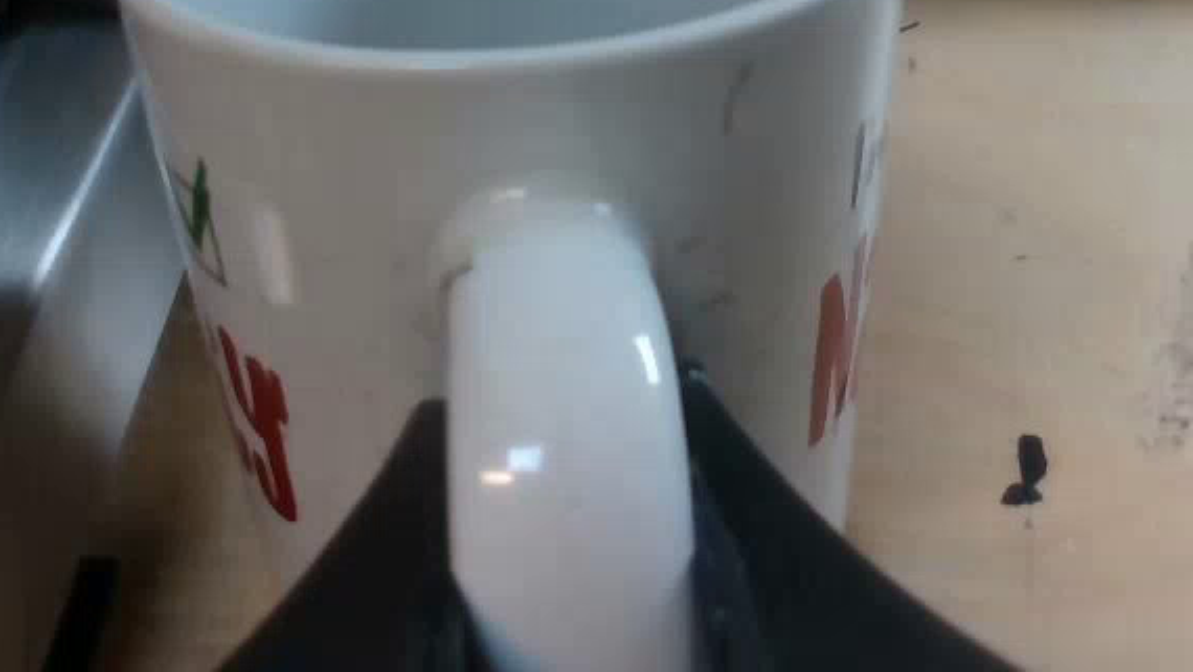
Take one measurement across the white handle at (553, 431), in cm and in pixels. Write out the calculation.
Physical size: about 1.7 cm
Edge pixels: (448, 434), (682, 429)
Apparent size = sqrt((682 - 448)^2 + (434 - 429)^2) = 234 px
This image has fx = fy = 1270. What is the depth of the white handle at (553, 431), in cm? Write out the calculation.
Depth = focal length * physical size / apparent size = 1270 * 1.7 / 234 = 9.2 cm
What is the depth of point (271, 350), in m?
0.130
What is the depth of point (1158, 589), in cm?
18.4
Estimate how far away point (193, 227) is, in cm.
13.2
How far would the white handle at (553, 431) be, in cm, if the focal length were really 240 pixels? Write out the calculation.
Depth = focal length * physical size / apparent size = 240 * 1.7 / 234 = 1.7 cm
